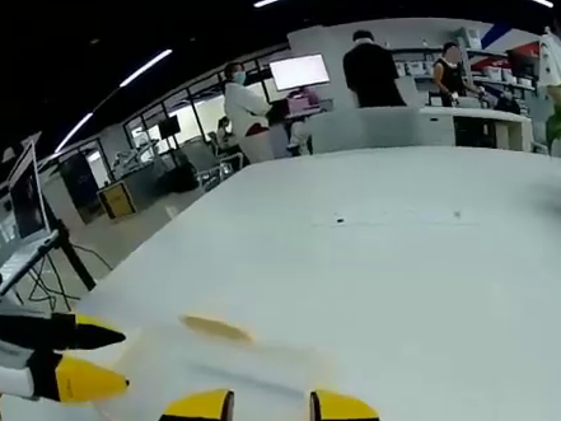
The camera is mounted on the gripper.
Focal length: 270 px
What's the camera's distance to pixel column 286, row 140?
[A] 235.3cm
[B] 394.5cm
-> B
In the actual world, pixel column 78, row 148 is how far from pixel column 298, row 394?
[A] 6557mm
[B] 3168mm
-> A
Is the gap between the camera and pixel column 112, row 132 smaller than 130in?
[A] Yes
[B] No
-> B
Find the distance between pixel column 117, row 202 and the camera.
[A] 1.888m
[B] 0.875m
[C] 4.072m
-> C
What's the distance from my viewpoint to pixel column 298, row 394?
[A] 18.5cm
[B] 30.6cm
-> A
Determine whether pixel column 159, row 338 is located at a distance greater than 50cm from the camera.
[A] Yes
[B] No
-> B
